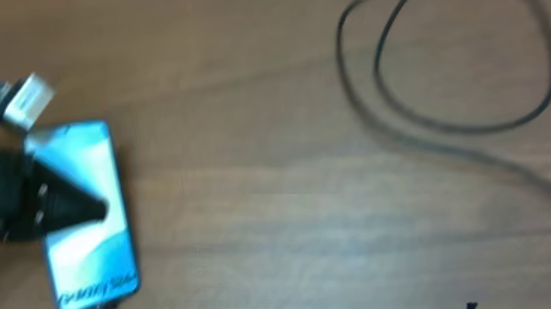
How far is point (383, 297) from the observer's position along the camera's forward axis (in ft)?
1.345

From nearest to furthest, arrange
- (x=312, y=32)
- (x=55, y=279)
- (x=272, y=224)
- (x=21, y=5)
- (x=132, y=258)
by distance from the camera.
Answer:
(x=55, y=279) < (x=132, y=258) < (x=272, y=224) < (x=312, y=32) < (x=21, y=5)

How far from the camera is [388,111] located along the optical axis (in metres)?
0.470

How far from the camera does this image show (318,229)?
435mm

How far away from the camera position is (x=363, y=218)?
1.429ft

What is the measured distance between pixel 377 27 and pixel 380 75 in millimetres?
54

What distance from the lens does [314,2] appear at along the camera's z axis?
1.723ft

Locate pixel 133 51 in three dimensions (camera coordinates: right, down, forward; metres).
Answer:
(-0.157, -0.114, 0.526)

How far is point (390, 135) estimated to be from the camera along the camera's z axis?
1.516ft

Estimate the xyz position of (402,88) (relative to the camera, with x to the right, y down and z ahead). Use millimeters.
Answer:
(119, -62, 478)

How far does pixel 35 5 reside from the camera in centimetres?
56.6

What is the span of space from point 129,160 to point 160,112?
59 millimetres

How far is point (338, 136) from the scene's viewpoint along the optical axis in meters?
0.466

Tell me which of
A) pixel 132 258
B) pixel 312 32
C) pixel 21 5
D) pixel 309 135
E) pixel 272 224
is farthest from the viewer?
pixel 21 5

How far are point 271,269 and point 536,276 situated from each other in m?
0.213

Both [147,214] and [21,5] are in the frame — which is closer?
[147,214]

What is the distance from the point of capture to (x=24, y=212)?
33.6cm

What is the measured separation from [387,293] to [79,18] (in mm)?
446

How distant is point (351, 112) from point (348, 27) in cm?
9.6

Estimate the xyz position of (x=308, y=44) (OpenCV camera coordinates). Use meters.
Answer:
(0.032, -0.112, 0.507)

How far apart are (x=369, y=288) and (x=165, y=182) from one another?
8.31 inches

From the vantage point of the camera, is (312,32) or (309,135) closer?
(309,135)

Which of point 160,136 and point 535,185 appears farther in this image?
point 160,136
